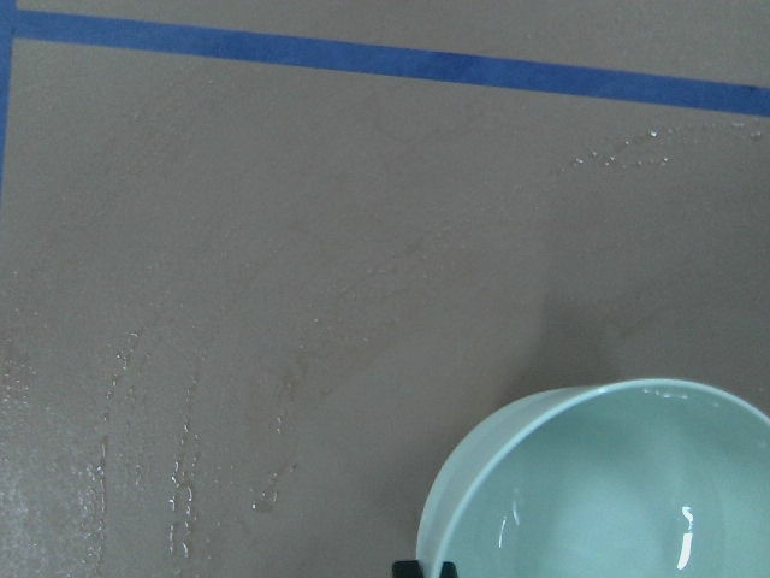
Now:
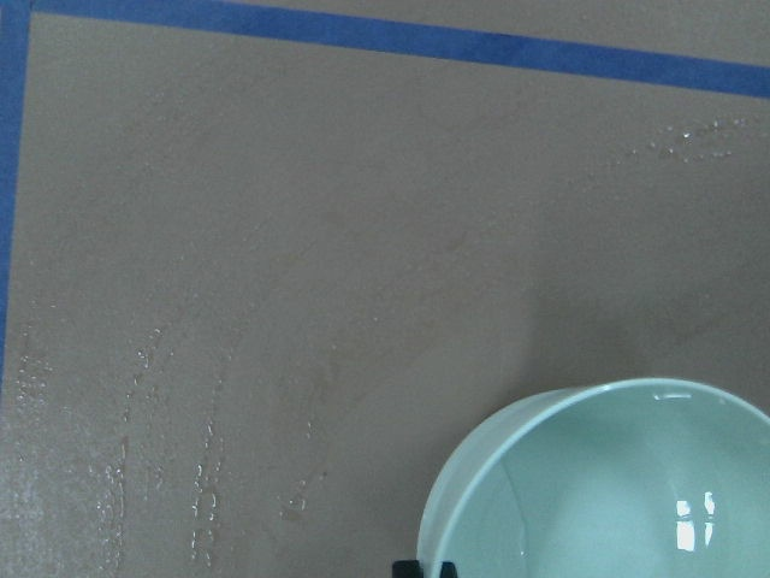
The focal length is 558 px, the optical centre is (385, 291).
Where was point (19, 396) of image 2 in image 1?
[4, 399]
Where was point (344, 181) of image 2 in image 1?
[308, 191]
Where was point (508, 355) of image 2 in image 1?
[465, 351]
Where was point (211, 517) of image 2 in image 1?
[187, 510]
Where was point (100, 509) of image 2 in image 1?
[82, 505]
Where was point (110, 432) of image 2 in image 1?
[90, 432]
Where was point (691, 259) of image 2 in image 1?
[633, 258]
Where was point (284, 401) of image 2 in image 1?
[255, 399]
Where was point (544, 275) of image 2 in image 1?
[497, 275]
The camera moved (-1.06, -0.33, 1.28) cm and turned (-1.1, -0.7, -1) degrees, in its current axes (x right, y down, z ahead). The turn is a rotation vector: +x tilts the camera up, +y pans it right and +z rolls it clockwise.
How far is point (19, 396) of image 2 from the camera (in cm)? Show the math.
Match in image 1: (4, 399)
Lens distortion: small
With the camera's turn undone = (4, 399) rotated by (1.1, 0.7, 1) degrees = (13, 381)
Parallax in y = 381 − 396 = -15 px
Pixels from centre = 381 − 291 = 90 px
Depth = (focal length × move down − pixels from centre × move ahead) ÷ parallax = (558 × (-0.33) − 90 × 1.28) ÷ (-15) = (-184.14 − 115.2) ÷ (-15) = -299.34 ÷ (-15) = 20.0 cm
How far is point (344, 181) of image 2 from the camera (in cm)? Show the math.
Match in image 1: (308, 191)
Lens distortion: small
With the camera's turn undone = (308, 191) rotated by (1.1, 0.7, 1) degrees = (317, 179)
Parallax in x = 317 − 344 = -27 px
Pixels from centre = 317 − 385 = -68 px
Depth = (focal length × move right − pixels from centre × move ahead) ÷ parallax = (558 × (-1.06) − (-68) × 1.28) ÷ (-27) = (-591.48 − (-87.04)) ÷ (-27) = -504.44 ÷ (-27) = 18.7 cm
